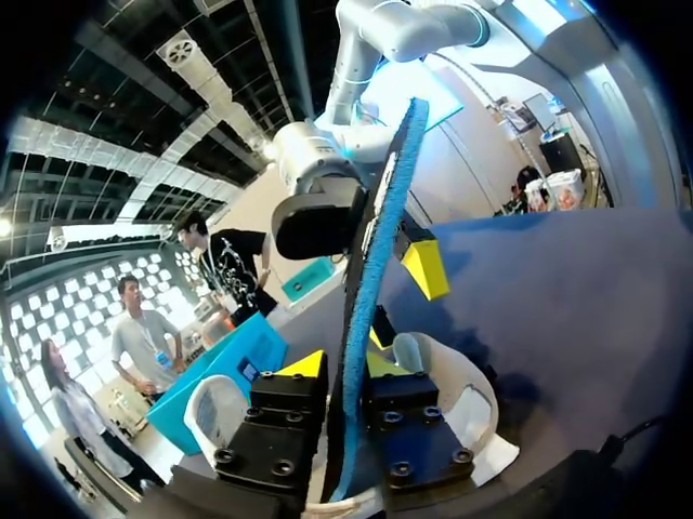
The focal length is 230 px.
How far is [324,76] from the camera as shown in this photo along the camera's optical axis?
404.9cm

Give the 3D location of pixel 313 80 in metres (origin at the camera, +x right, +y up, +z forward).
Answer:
(-0.729, 4.326, 4.041)

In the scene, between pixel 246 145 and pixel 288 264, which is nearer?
pixel 288 264

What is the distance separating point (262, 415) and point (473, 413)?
9.9cm

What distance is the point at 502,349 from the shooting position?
0.178m

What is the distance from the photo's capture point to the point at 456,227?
602 mm

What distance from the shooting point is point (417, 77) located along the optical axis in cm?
125.4

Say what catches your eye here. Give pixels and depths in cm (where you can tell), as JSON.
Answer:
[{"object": "insole", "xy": [375, 270]}, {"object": "shoe", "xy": [466, 395], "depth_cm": 8.8}]

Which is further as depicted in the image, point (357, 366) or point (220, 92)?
point (220, 92)

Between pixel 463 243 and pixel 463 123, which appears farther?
pixel 463 123

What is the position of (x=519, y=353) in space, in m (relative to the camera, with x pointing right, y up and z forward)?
(0.166, -0.084, 0.159)

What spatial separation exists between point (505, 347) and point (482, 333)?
0.043 meters

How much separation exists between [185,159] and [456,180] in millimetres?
5802

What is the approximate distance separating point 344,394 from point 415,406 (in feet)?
0.092

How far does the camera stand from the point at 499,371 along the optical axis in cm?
16.0

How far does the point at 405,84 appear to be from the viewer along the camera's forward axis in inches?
51.97

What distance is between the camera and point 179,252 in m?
6.308

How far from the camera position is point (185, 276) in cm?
622.6
